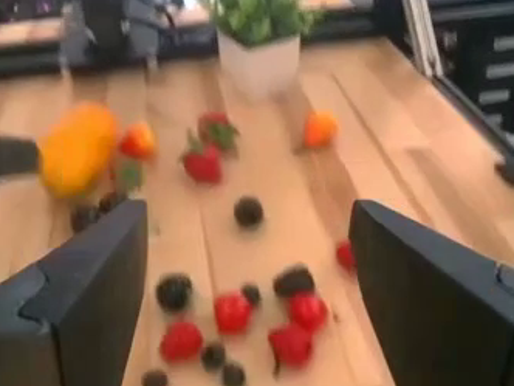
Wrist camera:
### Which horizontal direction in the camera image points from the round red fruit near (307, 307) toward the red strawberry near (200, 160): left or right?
Left

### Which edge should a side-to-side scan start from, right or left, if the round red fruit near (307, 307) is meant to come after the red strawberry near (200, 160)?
Left

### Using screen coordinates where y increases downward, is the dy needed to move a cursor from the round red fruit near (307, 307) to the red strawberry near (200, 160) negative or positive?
Negative

